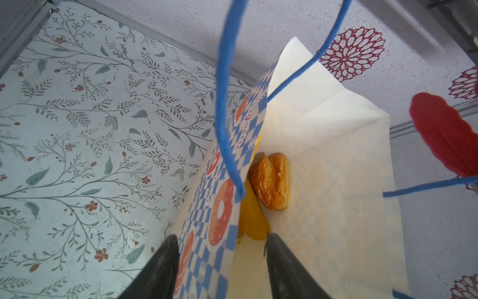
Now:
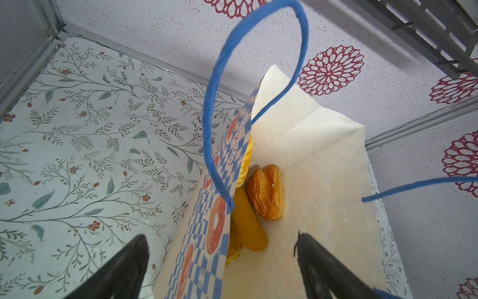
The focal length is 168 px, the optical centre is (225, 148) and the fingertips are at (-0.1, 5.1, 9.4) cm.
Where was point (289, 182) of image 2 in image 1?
[297, 172]
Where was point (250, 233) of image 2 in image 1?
[253, 222]
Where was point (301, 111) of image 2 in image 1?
[321, 93]
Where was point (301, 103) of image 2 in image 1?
[321, 84]
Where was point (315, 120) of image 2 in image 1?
[335, 105]
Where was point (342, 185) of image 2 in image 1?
[359, 177]
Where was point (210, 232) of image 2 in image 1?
[214, 221]
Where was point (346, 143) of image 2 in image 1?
[367, 133]
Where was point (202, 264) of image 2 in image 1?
[204, 255]
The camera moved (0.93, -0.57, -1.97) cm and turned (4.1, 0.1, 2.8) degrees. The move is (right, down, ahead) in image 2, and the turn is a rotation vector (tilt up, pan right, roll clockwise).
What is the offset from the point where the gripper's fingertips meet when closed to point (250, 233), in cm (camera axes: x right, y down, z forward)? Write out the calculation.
Match in image 1: (253, 222)
Lens distortion: small
Without the rotation = (253, 222) rotated by (-4.1, -0.1, -2.8) degrees = (258, 235)
Disparity in x = 258 − 250 = 8 px, too small to triangulate
Depth by eye ≈ 30.9 cm
Right of the camera ≈ 4.8 cm
Down from the camera ≈ 14.8 cm
Offset = (right, down, depth) − fingertips = (4.8, 14.8, 30.9) − (-0.1, 5.1, 9.4) = (4.9, 9.7, 21.5) cm
Between the fingers? no
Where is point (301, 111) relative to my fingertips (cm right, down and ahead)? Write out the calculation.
Match in image 1: (321, 93)
Lens distortion: small
Without the rotation = (321, 93) rotated by (-4.1, -0.1, -2.8) degrees = (316, 102)
Disparity in x = 316 − 301 = 15 px
Pixels from centre = 316 − 225 = 91 px
Depth = (focal length × move right − pixels from centre × move ahead) / disparity = (168 × 0.93 − 91 × (-1.97)) / 15 = (156.24 − (-179.27)) / 15 = 335.51 / 15 = 22.4 cm
Right of the camera ≈ 10.3 cm
Down from the camera ≈ -4.7 cm
Offset = (right, down, depth) − fingertips = (10.3, -4.7, 22.4) − (-0.1, 5.1, 9.4) = (10.4, -9.8, 13.0) cm
Between the fingers? no
